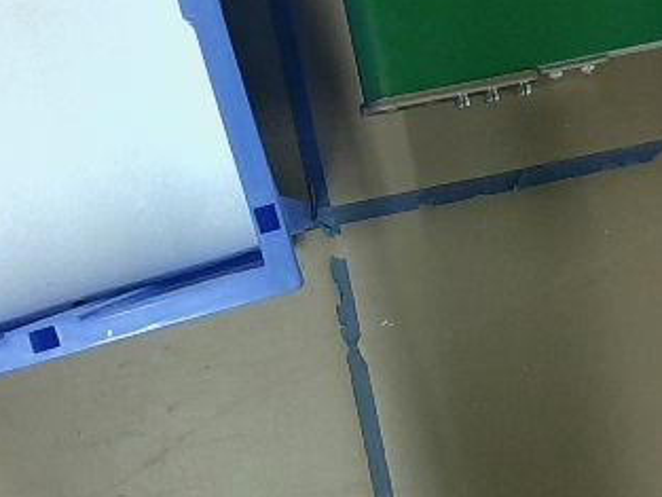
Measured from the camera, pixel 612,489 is 52 centimetres away.
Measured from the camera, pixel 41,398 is 53 centimetres away.
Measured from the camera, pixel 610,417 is 51 centimetres away.
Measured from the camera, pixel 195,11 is 38 centimetres away.
